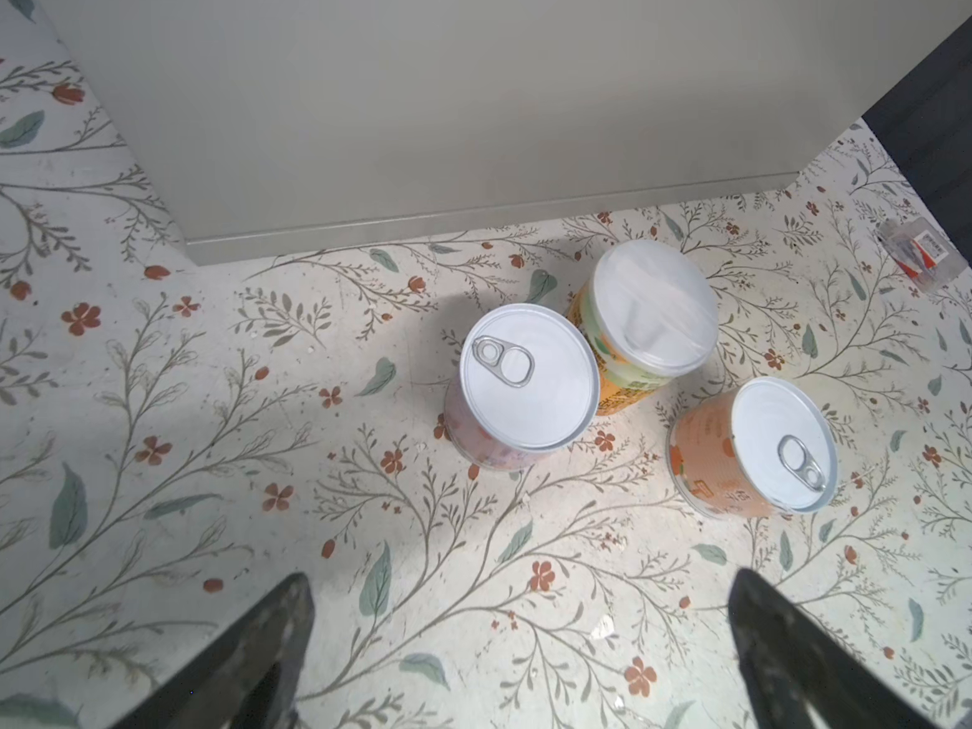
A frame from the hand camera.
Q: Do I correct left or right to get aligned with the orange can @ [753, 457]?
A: right
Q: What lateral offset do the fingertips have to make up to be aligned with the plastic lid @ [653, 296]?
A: right 73 mm
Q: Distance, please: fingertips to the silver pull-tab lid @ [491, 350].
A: about 132 mm
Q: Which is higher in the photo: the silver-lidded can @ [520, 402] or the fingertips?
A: the silver-lidded can @ [520, 402]
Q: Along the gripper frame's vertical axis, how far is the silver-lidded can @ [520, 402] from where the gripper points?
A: down 26 mm
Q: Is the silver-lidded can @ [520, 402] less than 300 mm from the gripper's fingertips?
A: yep
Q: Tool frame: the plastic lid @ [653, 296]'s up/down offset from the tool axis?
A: up 14 mm
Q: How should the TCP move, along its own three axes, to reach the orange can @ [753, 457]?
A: right 133 mm, down 65 mm, forward 123 mm
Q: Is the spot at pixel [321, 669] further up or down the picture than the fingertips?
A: down
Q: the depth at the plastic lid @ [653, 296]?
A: about 222 mm
